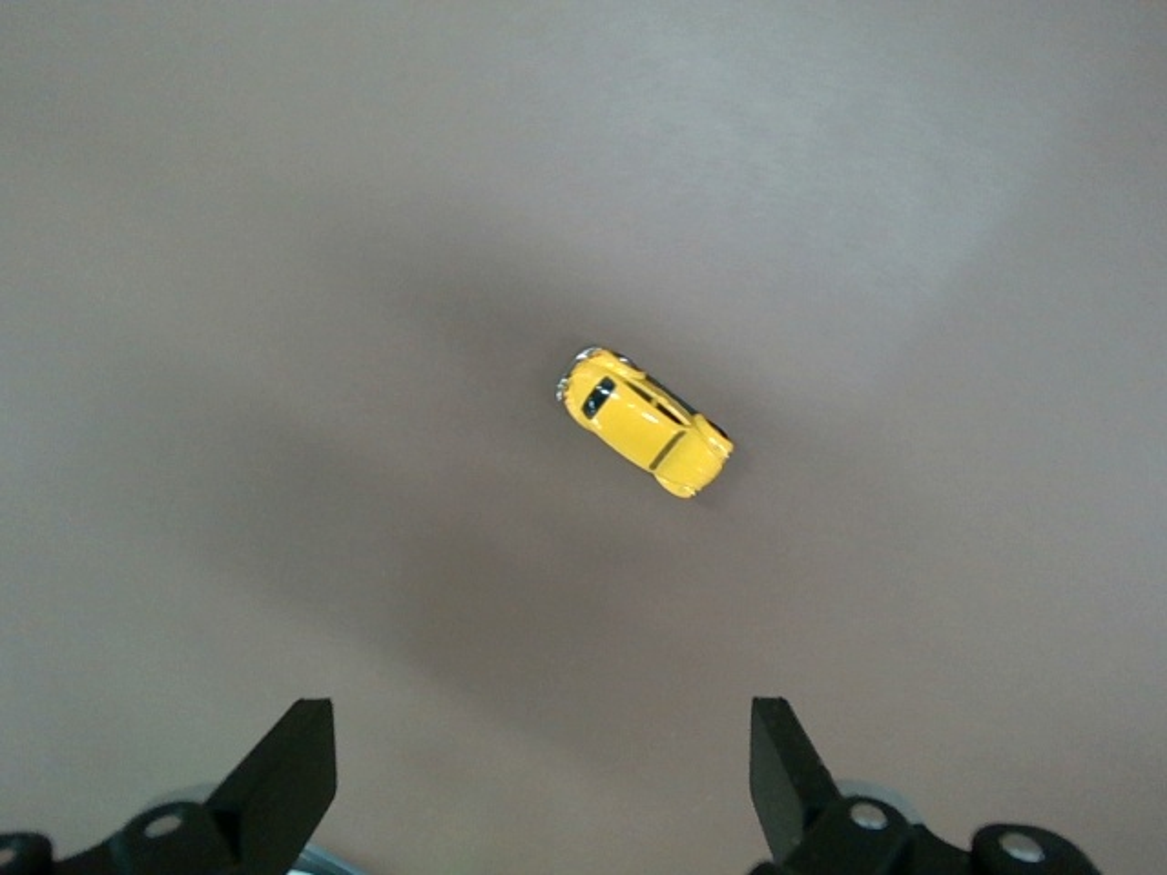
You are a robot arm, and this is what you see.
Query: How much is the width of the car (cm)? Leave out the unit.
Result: 4.5
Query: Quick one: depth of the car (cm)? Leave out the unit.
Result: 39.6
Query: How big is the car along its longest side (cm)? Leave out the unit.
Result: 10.7
